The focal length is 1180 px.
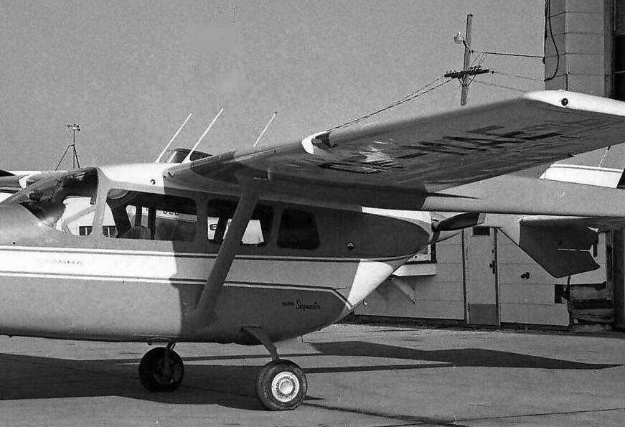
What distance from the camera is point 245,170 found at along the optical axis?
9.94 meters

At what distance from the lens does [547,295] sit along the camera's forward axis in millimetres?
22555

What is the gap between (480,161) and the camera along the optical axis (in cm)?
960

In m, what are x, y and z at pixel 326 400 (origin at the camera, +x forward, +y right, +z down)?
(10.83, 0.13, 1.72)

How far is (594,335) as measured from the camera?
2109cm

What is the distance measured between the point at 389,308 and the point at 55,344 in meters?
9.24

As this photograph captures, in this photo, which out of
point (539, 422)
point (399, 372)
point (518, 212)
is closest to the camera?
point (539, 422)

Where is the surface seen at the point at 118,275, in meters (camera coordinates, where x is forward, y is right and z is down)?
(10.01, -1.65, 0.52)

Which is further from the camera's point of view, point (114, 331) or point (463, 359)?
point (463, 359)

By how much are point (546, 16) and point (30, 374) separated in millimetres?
14526

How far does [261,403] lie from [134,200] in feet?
6.78

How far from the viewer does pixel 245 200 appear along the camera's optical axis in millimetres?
10228

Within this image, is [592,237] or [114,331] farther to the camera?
[592,237]

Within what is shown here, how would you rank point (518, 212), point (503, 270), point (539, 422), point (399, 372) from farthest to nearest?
point (503, 270) > point (399, 372) > point (518, 212) > point (539, 422)

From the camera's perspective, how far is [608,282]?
23301 mm

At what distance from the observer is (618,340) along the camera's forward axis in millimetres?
19336

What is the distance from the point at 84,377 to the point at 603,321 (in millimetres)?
12910

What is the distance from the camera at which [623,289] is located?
76.7 ft

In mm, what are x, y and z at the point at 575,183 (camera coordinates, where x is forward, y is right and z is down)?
(11726, 2626, -300)

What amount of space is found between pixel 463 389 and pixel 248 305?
2593 millimetres

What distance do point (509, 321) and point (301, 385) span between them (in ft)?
44.6

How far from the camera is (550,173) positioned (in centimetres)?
1352
